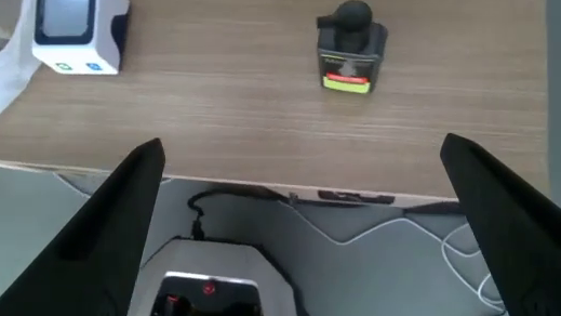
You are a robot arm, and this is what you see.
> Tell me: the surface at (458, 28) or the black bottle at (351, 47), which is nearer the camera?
black bottle at (351, 47)
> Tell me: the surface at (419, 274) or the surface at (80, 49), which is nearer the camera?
surface at (80, 49)
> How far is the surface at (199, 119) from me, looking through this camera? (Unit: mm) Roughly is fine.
443
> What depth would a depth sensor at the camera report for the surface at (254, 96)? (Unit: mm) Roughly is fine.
438
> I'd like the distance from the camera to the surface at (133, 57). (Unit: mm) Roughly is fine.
475
